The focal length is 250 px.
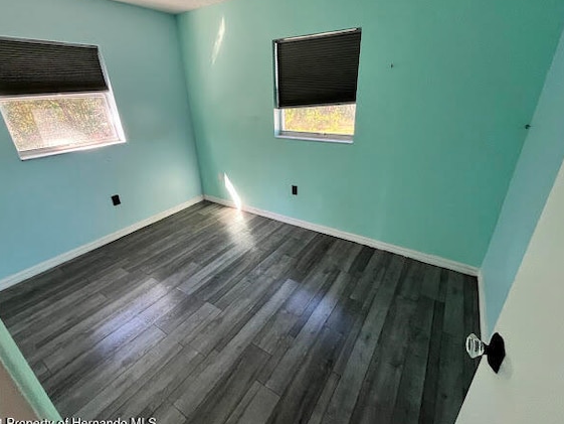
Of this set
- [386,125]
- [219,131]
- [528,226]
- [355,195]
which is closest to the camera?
[528,226]

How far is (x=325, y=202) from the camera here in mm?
2687

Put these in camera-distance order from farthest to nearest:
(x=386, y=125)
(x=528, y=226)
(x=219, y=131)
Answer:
(x=219, y=131) > (x=386, y=125) > (x=528, y=226)

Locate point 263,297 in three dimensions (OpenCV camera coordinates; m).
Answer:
(-0.14, 0.65, 1.99)

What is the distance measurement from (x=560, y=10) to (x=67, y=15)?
11.3ft

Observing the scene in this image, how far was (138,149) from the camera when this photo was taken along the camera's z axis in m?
2.83

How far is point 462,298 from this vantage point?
1920 mm

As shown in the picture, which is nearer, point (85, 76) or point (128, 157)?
point (85, 76)

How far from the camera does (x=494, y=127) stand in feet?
5.61

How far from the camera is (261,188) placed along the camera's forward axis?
311cm

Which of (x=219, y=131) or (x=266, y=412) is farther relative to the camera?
(x=219, y=131)

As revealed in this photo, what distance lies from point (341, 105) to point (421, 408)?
2.18 meters

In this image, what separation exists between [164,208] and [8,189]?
1.42 m

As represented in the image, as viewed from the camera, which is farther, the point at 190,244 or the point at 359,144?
the point at 190,244

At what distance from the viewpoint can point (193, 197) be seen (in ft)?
11.9

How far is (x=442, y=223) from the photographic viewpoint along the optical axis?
214 centimetres

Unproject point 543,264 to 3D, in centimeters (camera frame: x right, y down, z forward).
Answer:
(52, 10, 51)

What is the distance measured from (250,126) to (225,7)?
1.14 m

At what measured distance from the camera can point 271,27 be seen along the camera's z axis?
2273 millimetres

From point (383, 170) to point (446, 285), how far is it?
1.05 meters

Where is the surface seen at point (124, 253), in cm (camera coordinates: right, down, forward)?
(-161, 41, 260)

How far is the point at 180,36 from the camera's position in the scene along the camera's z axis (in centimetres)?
288

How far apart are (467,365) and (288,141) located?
2.23 meters
